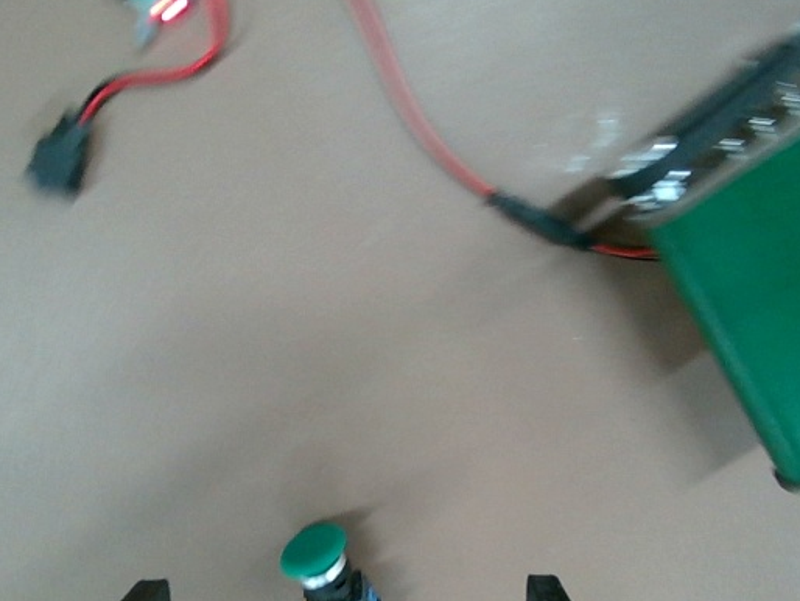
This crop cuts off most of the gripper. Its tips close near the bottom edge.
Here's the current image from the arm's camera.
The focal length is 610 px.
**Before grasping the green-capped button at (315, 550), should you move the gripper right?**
no

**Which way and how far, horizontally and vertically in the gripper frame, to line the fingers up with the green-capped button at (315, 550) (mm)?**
It's 31 mm to the left and 53 mm down.

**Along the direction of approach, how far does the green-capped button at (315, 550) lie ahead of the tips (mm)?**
About 159 mm, forward only.

